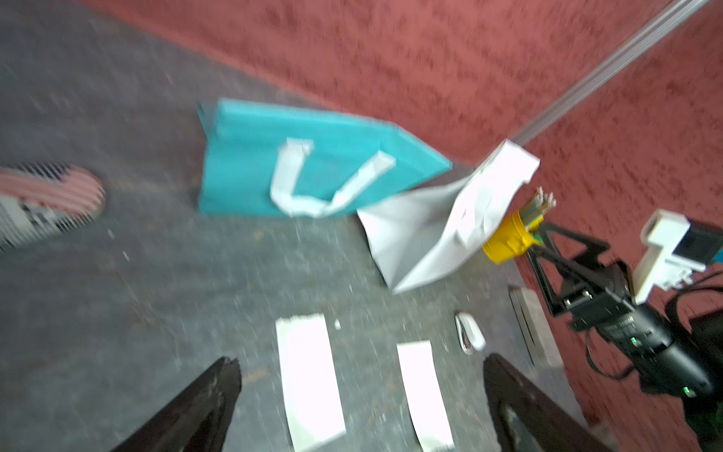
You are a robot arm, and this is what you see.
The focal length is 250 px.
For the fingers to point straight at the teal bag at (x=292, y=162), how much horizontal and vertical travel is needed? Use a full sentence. Depth aside, aligning with the teal bag at (x=292, y=162) needs a move of 2.6 in to the left and 1.0 in up.
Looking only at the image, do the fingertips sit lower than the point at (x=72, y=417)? Nope.
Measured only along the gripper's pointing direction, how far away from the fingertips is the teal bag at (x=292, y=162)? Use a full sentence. The axial distance from the jaws to the teal bag at (x=292, y=162) is 7.5 in.
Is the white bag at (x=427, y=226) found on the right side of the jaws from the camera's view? yep
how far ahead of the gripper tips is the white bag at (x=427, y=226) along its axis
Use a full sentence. The approach-axis offset between the TCP and the white bag at (x=427, y=226) is 11.6 in.
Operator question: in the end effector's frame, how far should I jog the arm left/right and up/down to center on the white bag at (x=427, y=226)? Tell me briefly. Go 4.3 in to the right and 3.8 in down.
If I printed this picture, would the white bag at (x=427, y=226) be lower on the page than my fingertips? Nope.
